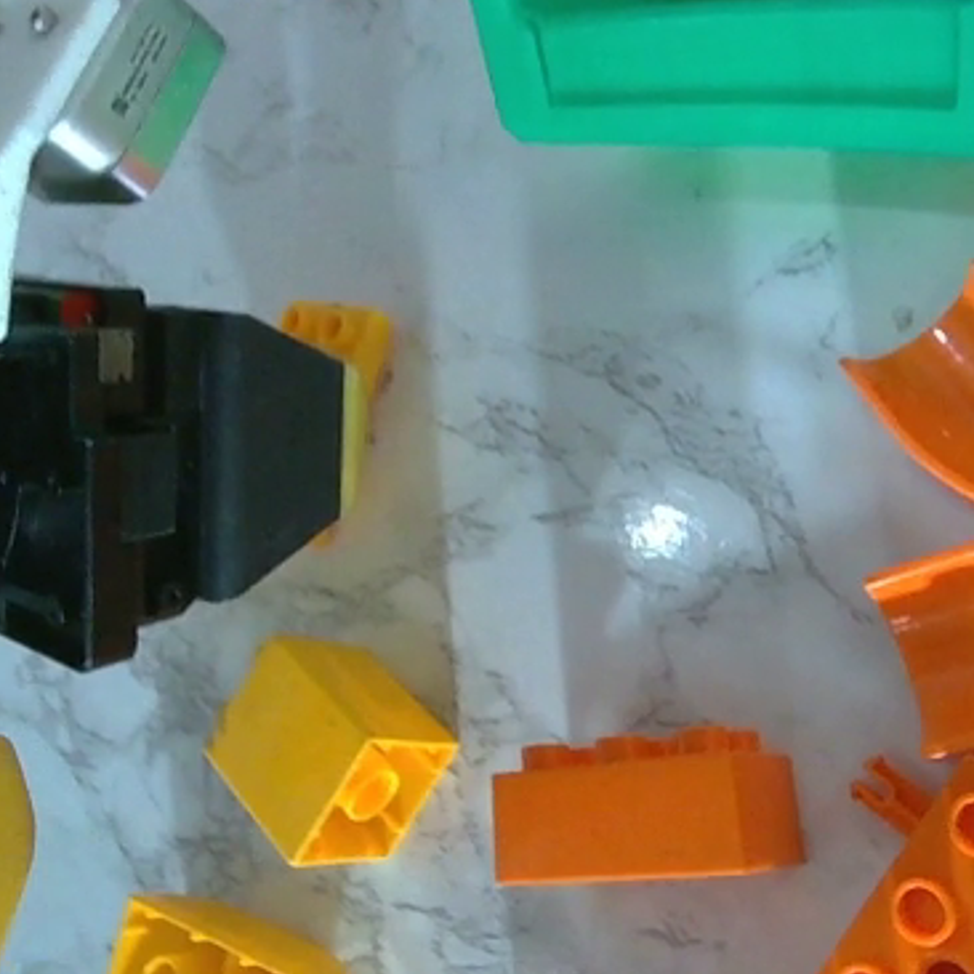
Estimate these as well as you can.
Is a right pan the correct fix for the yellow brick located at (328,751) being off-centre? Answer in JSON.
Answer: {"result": "no"}
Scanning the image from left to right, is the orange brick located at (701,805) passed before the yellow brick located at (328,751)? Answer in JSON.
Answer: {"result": "no"}
